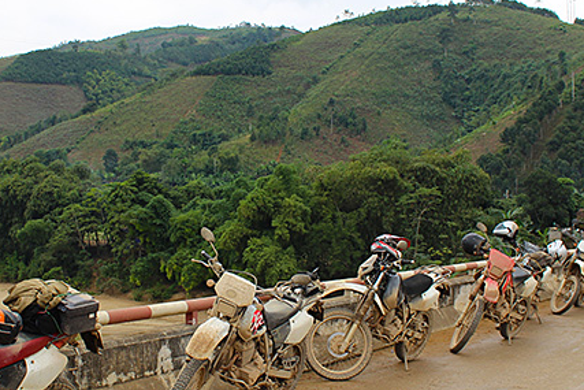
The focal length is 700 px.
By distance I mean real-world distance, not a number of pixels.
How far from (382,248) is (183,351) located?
7.75 ft

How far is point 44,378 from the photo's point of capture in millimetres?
4080

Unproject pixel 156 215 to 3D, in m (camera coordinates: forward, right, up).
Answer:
(44.06, -8.62, -1.31)

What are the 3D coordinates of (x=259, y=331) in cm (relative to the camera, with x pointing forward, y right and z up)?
(525, -25, -102)

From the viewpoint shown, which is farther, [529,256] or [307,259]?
[307,259]

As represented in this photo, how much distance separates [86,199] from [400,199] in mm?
23994

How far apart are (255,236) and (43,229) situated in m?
17.8

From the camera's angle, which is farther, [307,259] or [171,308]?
[307,259]

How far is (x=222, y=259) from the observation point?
40215 mm

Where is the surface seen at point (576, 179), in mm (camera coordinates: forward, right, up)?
(68328, 26495, 1400)

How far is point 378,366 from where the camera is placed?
7.49 meters

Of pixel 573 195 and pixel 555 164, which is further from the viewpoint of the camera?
pixel 555 164

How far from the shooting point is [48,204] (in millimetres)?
49089

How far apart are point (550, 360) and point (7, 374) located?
236 inches

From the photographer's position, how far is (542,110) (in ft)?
262

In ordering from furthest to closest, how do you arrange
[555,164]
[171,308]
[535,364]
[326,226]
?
[555,164], [326,226], [535,364], [171,308]

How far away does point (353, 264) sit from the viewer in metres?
37.6

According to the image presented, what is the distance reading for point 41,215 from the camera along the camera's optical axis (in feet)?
161

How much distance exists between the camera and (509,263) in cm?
888

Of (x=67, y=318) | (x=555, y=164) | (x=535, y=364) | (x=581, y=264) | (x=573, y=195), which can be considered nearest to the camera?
(x=67, y=318)

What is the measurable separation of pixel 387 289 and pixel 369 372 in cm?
86

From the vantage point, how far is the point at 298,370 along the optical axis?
5832mm

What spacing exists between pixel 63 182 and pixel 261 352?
160 feet
